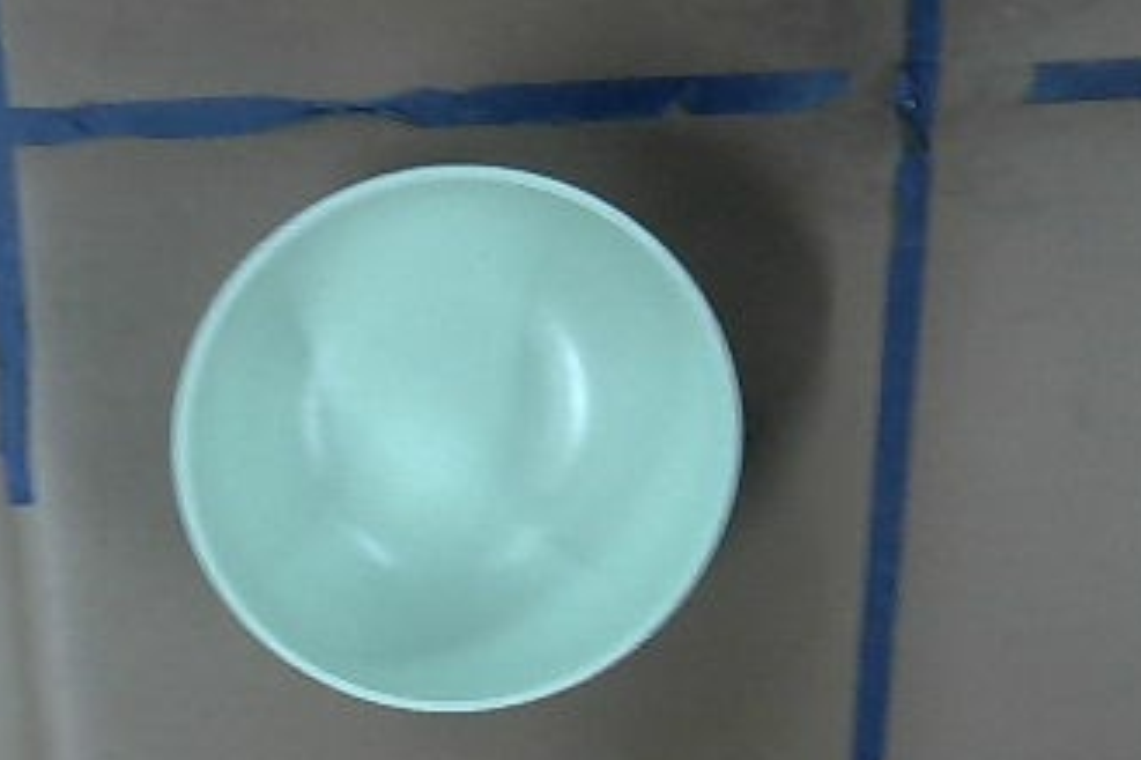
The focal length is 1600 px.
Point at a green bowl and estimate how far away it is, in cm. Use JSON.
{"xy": [462, 411], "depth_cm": 42.9}
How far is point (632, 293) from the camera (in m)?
0.392
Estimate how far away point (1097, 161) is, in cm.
41.1
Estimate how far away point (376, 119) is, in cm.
41.2
